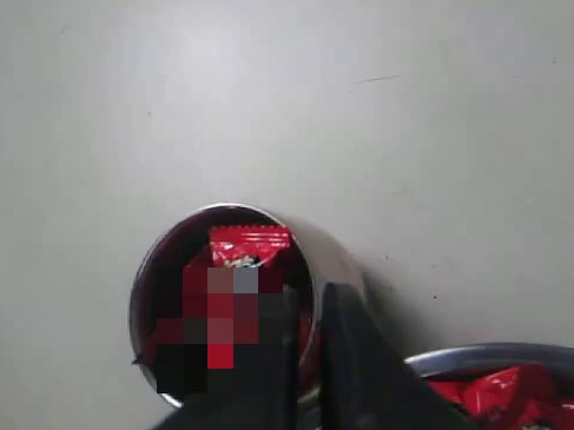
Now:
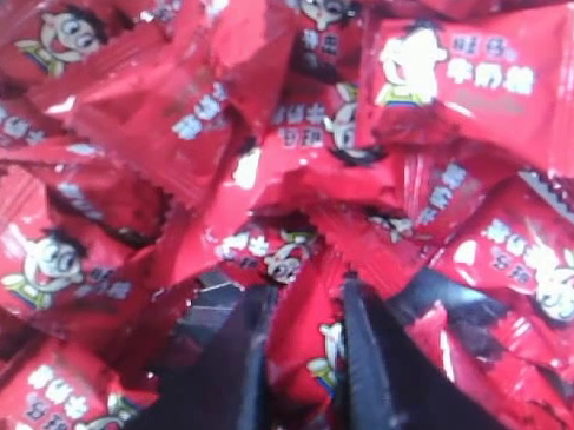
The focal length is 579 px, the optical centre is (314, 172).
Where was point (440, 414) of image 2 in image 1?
on the gripper
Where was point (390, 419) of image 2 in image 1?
on the gripper
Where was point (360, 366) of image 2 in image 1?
on the gripper
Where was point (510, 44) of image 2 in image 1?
out of view
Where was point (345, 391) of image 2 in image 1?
on the gripper
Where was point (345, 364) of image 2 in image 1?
on the gripper
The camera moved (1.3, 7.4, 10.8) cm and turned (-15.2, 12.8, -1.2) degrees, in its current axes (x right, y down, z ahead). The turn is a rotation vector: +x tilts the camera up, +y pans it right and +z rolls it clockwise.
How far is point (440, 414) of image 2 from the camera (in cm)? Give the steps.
Match in image 1: it moves with the camera, so can't triangulate
Estimated depth ≈ 7.2 cm
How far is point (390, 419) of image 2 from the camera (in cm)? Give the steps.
Match in image 1: it moves with the camera, so can't triangulate
Estimated depth ≈ 7.0 cm
